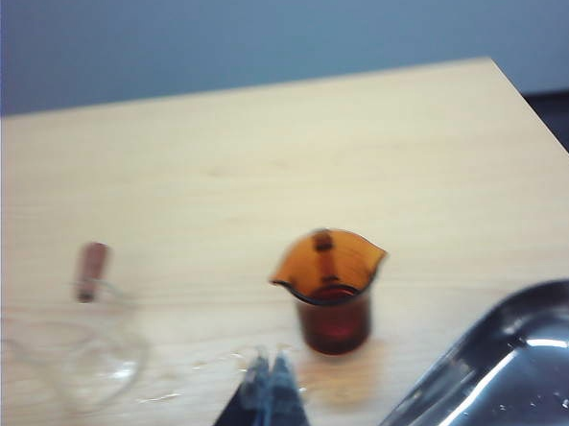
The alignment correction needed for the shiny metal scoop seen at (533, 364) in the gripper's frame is 13 cm right and 12 cm down.
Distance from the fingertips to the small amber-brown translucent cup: 20 cm.
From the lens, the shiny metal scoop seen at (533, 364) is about 24 cm away.
